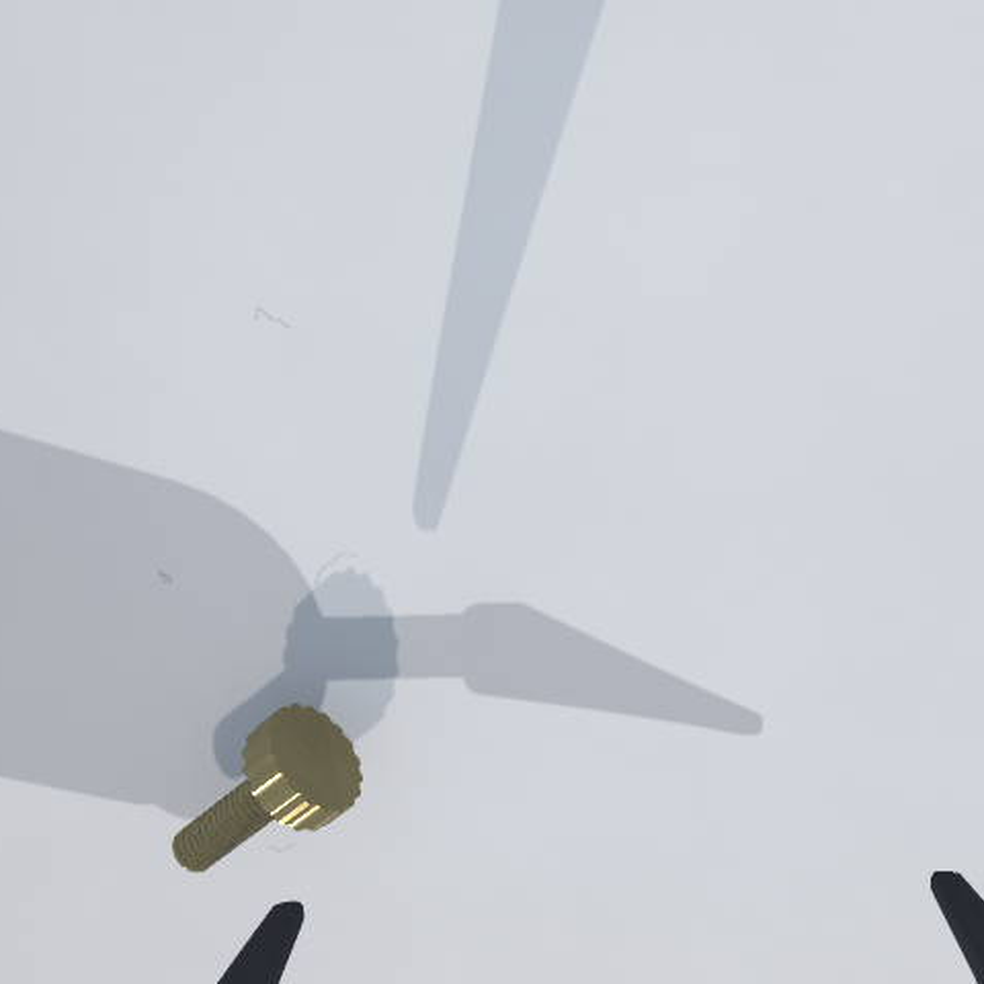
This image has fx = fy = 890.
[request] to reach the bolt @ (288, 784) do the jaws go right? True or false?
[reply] false
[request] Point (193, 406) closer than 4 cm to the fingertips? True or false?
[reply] false
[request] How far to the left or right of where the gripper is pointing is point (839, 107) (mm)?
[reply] right by 30 mm
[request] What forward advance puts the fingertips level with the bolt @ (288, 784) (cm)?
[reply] 1.4 cm
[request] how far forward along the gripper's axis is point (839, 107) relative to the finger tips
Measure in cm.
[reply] 2.6 cm
